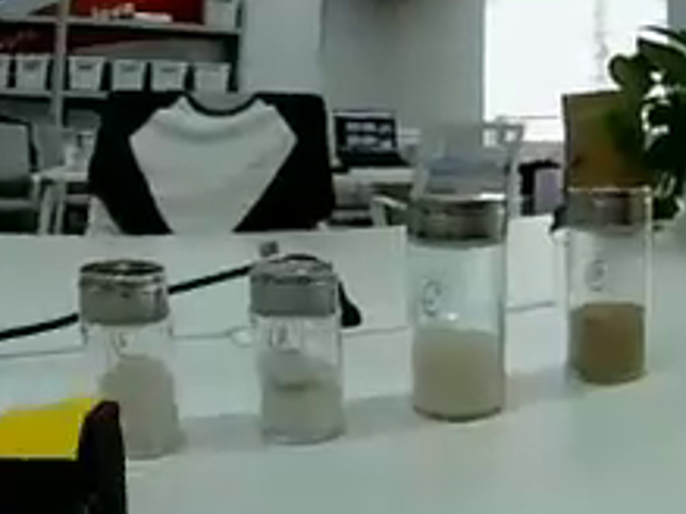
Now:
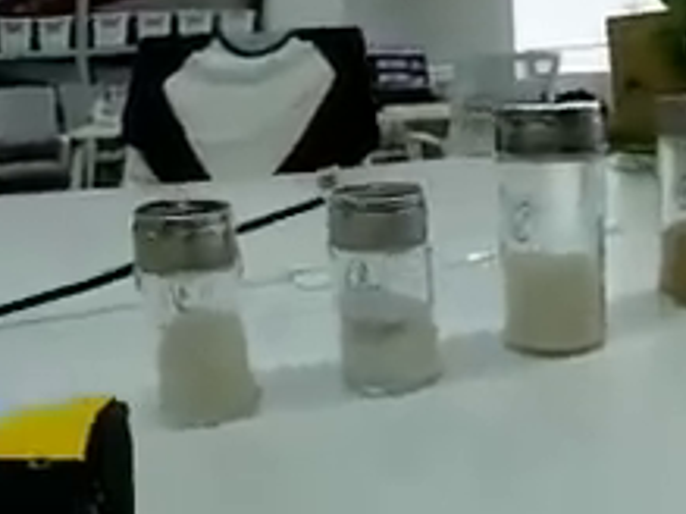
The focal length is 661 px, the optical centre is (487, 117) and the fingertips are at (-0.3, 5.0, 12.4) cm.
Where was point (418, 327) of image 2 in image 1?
[328, 387]
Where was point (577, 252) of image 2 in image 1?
[480, 328]
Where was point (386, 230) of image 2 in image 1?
[302, 300]
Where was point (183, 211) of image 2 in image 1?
[122, 272]
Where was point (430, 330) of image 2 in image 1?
[337, 391]
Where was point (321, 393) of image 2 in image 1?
[240, 439]
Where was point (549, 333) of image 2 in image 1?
[450, 400]
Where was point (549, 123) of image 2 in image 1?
[454, 214]
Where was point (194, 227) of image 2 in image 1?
[131, 286]
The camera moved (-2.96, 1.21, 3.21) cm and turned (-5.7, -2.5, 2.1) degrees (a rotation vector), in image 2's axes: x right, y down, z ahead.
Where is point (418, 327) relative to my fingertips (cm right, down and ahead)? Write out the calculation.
Same point in image 1: (328, 387)
Lens distortion: too large to triangulate
Estimated depth ≈ 27.9 cm
Right of the camera ≈ -3.1 cm
Down from the camera ≈ 9.2 cm
From the fingertips = (right, down, depth) - fingertips = (-3.1, 9.2, 27.9) - (-0.3, 5.0, 12.4) = (-2.8, 4.2, 15.5) cm
Between the fingers? no
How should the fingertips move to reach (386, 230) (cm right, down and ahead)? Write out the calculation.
Same point in image 1: (302, 300)
Lens distortion: too large to triangulate
Estimated depth ≈ 27.1 cm
Right of the camera = (x - centre x) · depth / focal length = (386 - 487) · 27.1 / 661 = -4.1 cm
Down from the camera = (y - centre y) · depth / focal length = (230 - 117) · 27.1 / 661 = 4.6 cm
From the fingertips = (right, down, depth) - fingertips = (-4.1, 4.6, 27.1) - (-0.3, 5.0, 12.4) = (-3.8, -0.4, 14.7) cm
Between the fingers? no
